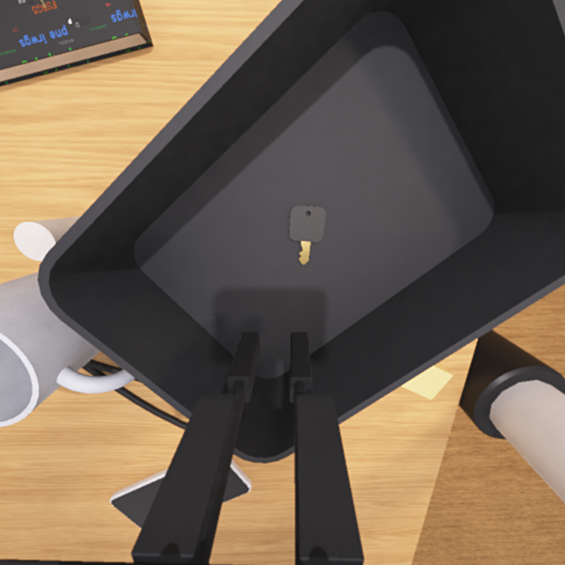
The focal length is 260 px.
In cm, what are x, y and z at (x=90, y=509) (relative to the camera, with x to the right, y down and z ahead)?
(-23.0, 27.2, 31.0)

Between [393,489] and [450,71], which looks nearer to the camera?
[450,71]

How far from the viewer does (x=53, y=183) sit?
7.67 inches

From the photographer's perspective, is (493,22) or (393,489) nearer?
(493,22)

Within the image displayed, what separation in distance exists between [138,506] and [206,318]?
0.843 feet

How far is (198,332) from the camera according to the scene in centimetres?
21.9

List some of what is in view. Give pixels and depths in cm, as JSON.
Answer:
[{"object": "mug", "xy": [37, 350], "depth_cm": 14.2}, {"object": "key", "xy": [307, 228], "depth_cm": 20.0}, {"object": "bin", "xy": [398, 177], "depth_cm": 19.2}]

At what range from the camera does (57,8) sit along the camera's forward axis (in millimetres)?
151

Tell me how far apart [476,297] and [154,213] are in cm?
21.9

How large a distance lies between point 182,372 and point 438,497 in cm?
226.4

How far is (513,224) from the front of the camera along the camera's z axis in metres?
0.183

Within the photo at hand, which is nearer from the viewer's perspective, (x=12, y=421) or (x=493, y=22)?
(x=493, y=22)

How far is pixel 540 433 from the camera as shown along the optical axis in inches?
7.78

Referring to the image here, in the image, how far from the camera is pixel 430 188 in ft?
0.640

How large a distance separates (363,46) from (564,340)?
5.952ft

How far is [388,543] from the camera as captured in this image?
0.341 metres

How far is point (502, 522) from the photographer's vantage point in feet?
5.720

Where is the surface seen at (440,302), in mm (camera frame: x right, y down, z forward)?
(109, 14, 178)
